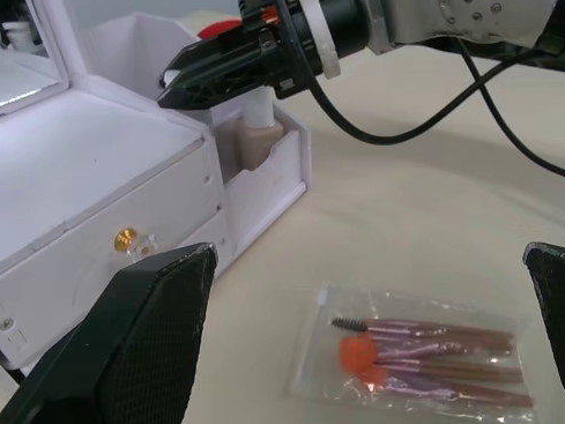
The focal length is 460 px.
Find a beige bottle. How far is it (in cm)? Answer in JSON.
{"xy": [257, 131], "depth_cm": 37.5}
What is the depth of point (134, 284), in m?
0.072
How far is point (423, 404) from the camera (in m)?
0.270
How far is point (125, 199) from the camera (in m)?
0.250
